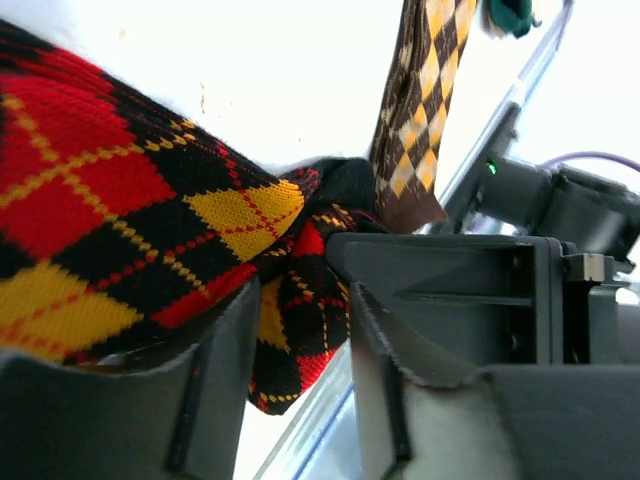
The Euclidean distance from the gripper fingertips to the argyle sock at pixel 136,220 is 7.0 centimeters.
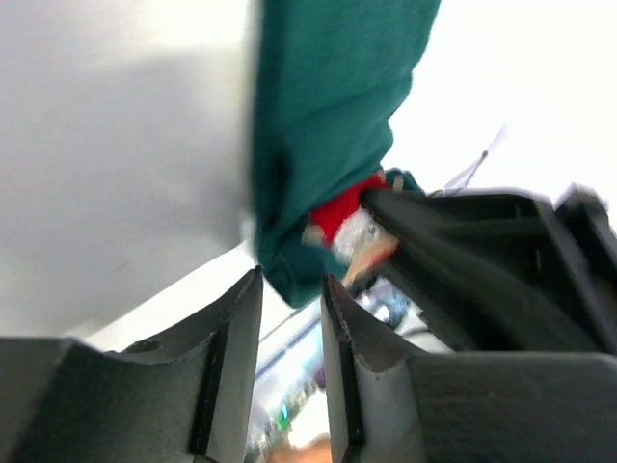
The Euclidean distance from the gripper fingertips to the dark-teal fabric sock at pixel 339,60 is 8.0 centimeters.
